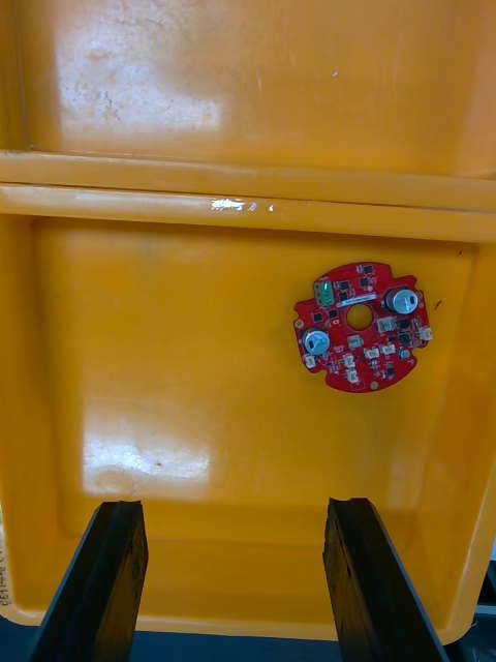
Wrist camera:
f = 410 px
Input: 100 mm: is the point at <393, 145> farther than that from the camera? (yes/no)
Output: yes
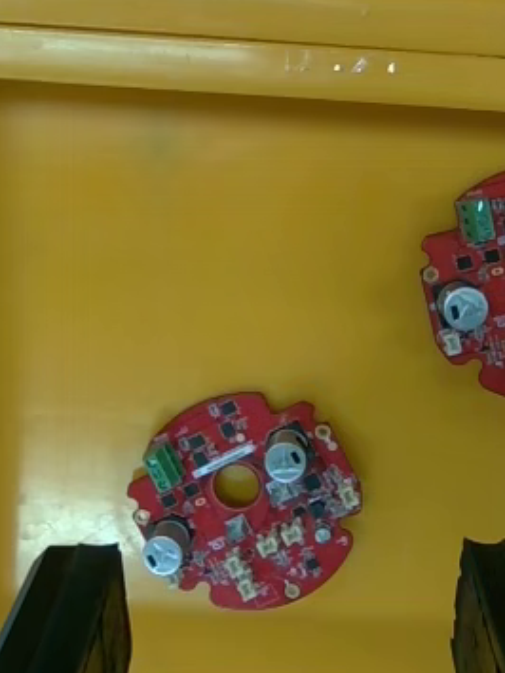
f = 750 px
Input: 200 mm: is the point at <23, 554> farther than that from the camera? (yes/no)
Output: yes
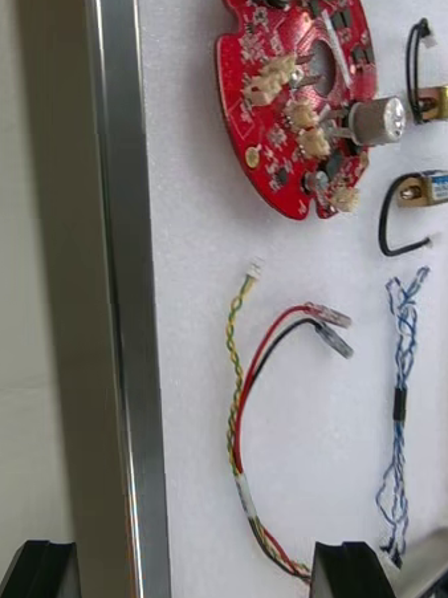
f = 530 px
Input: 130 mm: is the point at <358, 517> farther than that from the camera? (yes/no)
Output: yes
